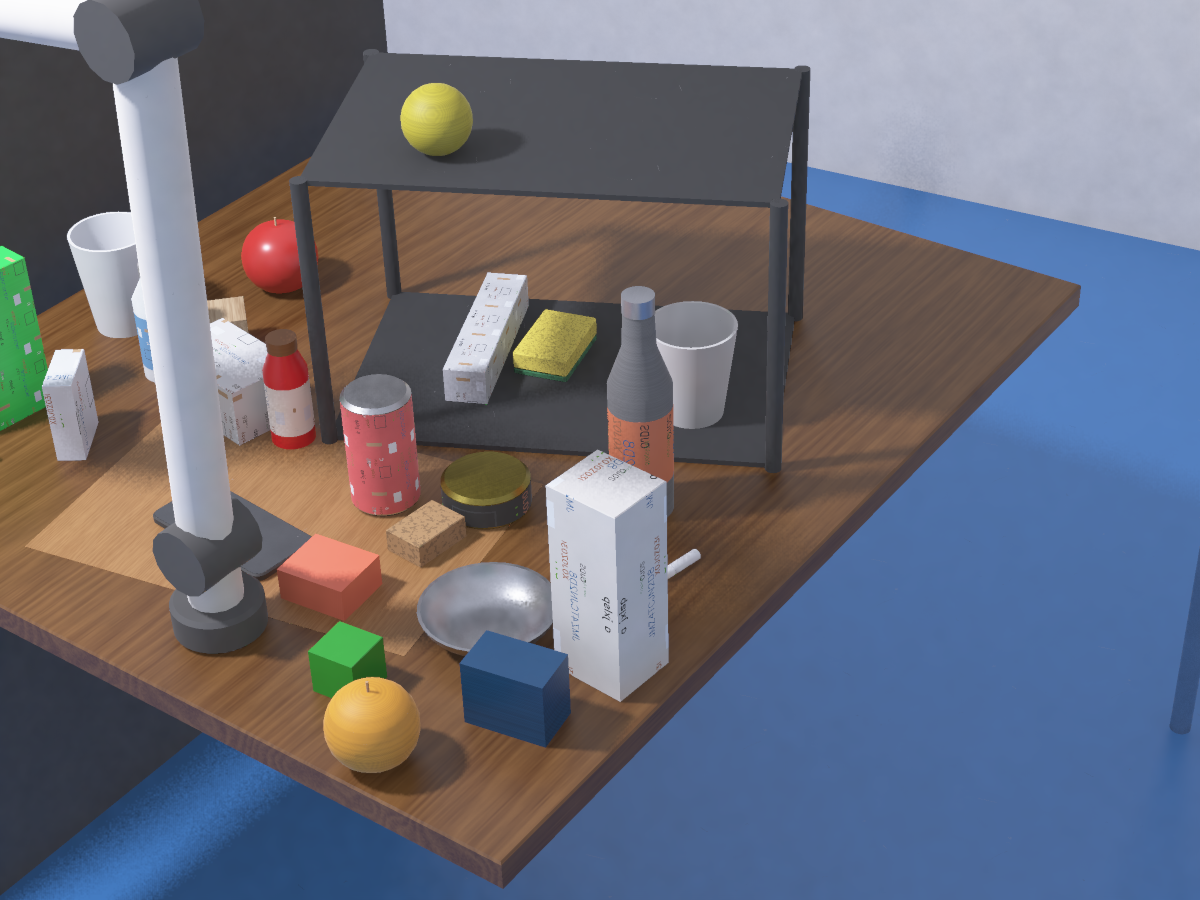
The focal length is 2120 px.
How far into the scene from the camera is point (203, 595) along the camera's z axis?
182.0cm

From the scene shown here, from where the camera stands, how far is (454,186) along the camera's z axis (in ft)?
6.300

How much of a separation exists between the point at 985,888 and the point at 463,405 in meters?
0.991

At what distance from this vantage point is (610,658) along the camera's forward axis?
175.3cm

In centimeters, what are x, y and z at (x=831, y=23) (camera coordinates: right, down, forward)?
(44.2, -81.3, 404.2)

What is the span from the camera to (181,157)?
158.3 cm

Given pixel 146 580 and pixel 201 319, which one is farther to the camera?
pixel 146 580

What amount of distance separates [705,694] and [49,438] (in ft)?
3.741

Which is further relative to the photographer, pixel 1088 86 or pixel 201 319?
pixel 1088 86

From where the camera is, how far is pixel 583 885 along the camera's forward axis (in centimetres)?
266.3

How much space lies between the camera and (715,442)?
2.072 meters

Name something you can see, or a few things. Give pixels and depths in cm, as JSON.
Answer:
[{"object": "ball", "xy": [436, 119], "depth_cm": 192.5}, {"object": "can", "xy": [487, 489], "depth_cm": 196.7}]

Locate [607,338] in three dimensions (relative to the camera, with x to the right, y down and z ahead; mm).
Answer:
(8, -118, 2235)

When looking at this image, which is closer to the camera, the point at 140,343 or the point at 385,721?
the point at 385,721

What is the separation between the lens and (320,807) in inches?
109.83

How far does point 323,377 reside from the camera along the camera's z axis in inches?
80.81

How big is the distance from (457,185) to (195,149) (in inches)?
28.49

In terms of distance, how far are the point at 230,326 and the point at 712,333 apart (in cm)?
49.4
